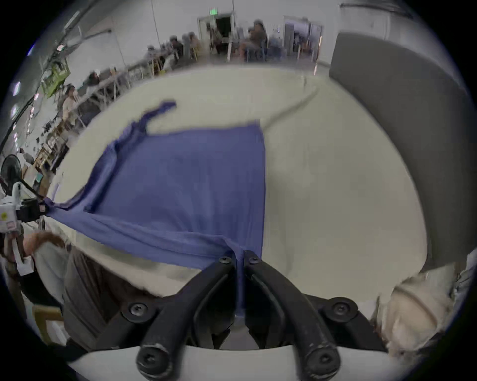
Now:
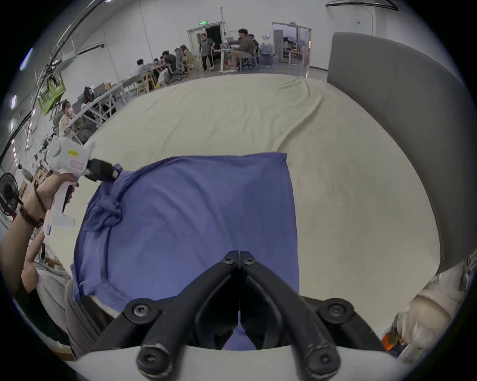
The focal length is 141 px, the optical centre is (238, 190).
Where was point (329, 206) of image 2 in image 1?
[298, 176]
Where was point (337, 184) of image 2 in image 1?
[310, 160]
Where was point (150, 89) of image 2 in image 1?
[155, 74]
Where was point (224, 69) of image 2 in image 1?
[231, 58]
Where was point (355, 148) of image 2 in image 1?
[337, 134]
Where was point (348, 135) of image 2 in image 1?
[333, 123]
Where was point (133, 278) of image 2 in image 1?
[128, 227]
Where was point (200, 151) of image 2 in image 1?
[195, 129]
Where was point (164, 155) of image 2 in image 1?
[165, 132]
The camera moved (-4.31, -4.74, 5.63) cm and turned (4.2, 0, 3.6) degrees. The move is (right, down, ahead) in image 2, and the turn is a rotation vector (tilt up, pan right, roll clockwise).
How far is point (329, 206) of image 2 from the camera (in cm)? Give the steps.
Same point in image 1: (298, 176)
Lens distortion: too large to triangulate
Depth: about 23.1 cm
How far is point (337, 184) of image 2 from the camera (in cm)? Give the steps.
Same point in image 1: (310, 160)
Lens distortion: too large to triangulate
Depth: about 25.6 cm
